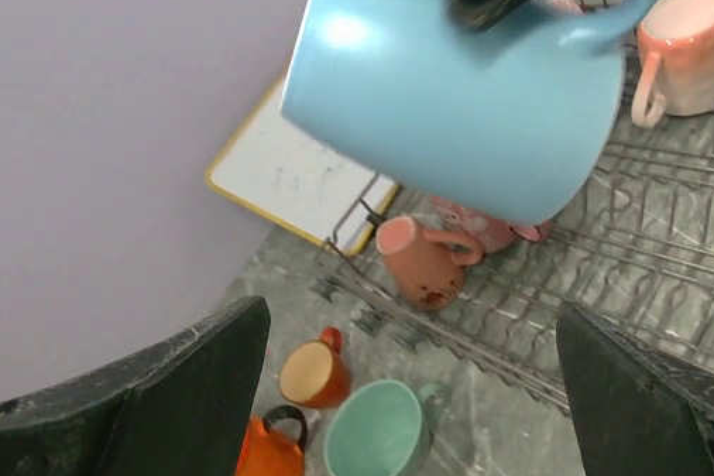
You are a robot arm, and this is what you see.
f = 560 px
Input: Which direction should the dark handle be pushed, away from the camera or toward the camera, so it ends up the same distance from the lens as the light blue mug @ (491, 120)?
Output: Toward the camera
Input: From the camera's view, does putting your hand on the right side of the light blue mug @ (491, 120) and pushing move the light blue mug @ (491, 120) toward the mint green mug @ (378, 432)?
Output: Yes
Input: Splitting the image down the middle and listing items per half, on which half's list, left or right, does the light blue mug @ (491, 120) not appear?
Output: Left
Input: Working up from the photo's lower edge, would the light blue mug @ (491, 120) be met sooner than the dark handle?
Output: No
